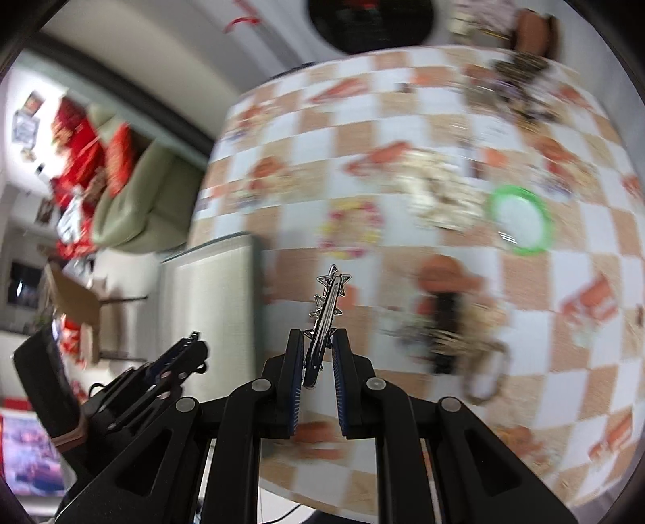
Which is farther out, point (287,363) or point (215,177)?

Ranking point (287,363) and point (215,177) by depth, the farther comes out as point (215,177).

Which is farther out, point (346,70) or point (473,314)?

Ranking point (346,70) and point (473,314) by depth, the farther comes out as point (346,70).

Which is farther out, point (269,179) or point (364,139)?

Ranking point (269,179) and point (364,139) by depth, the farther comes out as point (269,179).

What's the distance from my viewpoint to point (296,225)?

Point (296,225) sits 31.1 cm from the camera.

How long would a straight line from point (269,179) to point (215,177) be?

Between point (269,179) and point (215,177), the distance is 14.3 cm.

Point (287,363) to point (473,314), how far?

The distance separating point (287,363) and point (473,314) is roughly 19.8 cm.

